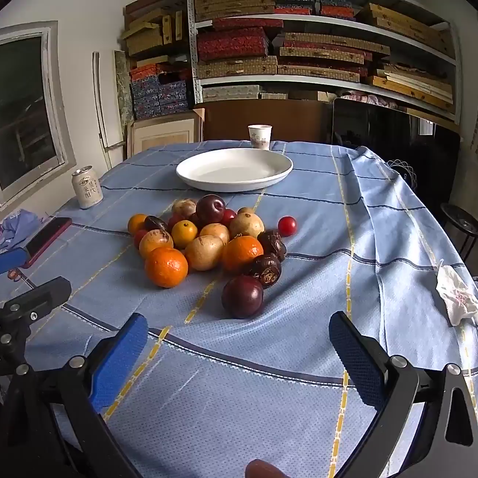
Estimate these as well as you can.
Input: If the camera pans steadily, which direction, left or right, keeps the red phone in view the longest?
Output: left
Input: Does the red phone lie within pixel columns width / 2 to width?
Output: no
